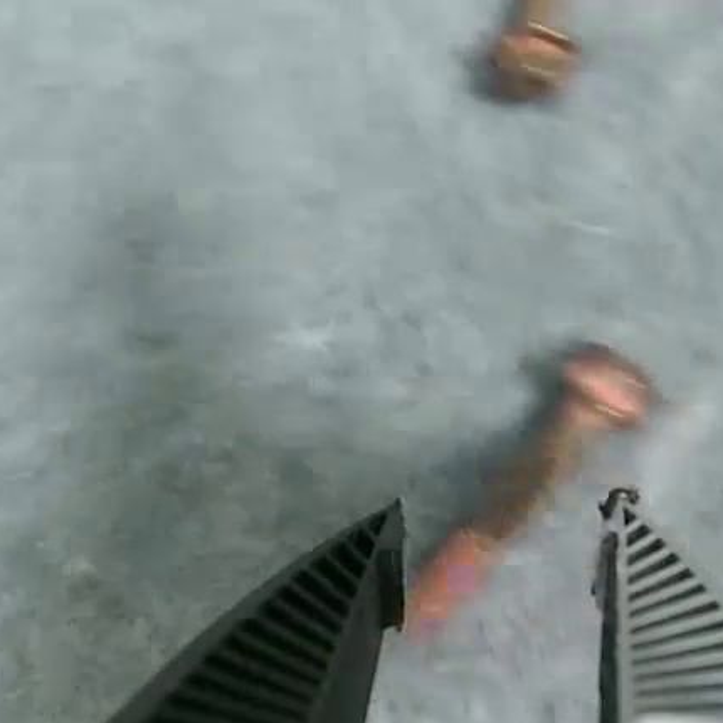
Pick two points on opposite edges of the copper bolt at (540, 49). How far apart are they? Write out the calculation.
Physical size ≈ 1.6 cm
Opposite edges: (495, 49), (575, 49)
Apparent size = 575 − 495 = 80 px
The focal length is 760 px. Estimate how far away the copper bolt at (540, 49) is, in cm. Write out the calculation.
Distance from the camera = focal length × physical size / apparent size = 760 × 1.6 / 80 = 15.2 cm
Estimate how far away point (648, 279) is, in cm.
15.5
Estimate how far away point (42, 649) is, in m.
0.21
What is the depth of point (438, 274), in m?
0.17
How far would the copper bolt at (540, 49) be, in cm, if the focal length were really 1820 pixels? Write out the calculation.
Distance from the camera = focal length × physical size / apparent size = 1820 × 1.6 / 80 = 36.4 cm
